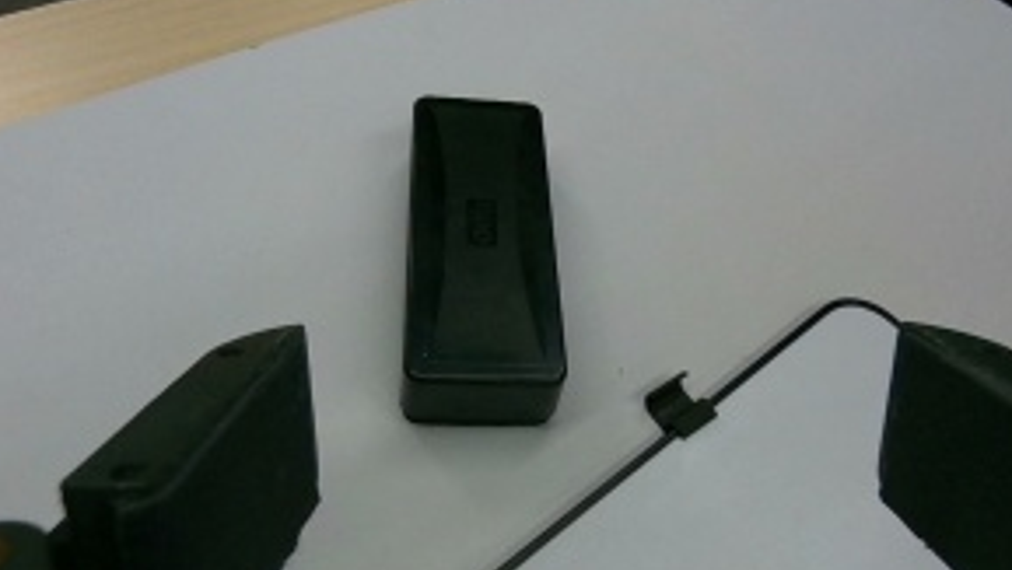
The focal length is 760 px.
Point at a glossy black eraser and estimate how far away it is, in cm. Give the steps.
Position in the image: (484, 333)
Edge pixels: (407, 260), (555, 260)
Size in pixels = 555 - 407 = 148 px
Physical size ≈ 4.8 cm
Depth = focal length * physical size / size in pixels = 760 * 4.8 / 148 = 24.6 cm
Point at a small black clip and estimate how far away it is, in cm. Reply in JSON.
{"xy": [681, 414], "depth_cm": 25.2}
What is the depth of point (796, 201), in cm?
32.8
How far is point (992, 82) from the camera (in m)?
0.412
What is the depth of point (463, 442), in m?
0.240
